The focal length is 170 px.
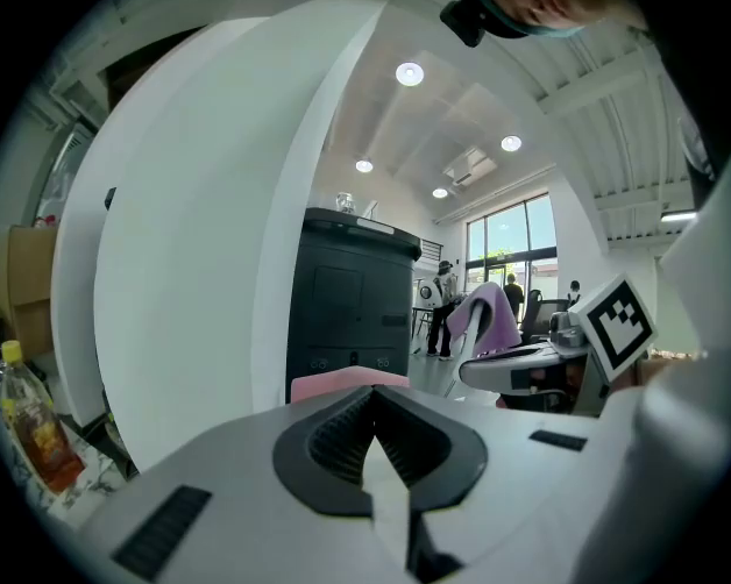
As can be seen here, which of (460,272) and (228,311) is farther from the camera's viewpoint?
(460,272)

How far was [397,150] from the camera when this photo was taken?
442.6cm

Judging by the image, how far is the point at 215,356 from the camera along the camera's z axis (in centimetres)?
11.2

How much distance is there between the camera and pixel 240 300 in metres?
0.120

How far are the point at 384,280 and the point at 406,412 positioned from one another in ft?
1.804

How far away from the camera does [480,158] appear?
3.713 m

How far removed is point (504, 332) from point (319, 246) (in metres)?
0.531

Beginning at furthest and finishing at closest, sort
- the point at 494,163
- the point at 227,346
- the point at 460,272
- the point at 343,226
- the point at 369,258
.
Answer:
the point at 460,272
the point at 494,163
the point at 369,258
the point at 343,226
the point at 227,346

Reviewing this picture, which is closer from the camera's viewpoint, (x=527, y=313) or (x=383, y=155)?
(x=527, y=313)

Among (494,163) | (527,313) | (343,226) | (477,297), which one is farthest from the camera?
(494,163)

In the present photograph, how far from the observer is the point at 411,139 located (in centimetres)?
391.4

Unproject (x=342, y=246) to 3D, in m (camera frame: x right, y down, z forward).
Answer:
(-0.073, -0.148, 0.553)

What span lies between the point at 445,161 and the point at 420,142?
0.989m

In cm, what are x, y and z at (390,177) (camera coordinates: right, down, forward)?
(87.2, -407.7, 558.0)

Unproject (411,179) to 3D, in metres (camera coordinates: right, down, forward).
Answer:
(1.573, -3.900, 5.393)

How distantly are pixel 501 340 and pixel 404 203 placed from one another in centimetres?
657.3

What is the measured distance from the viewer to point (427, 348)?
8.584ft

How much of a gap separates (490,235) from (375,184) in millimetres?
4219

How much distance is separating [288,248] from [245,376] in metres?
0.179

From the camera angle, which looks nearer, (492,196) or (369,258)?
(369,258)

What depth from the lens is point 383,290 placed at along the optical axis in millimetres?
609

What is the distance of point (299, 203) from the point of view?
26.4cm

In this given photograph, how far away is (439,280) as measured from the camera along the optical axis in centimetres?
239.1
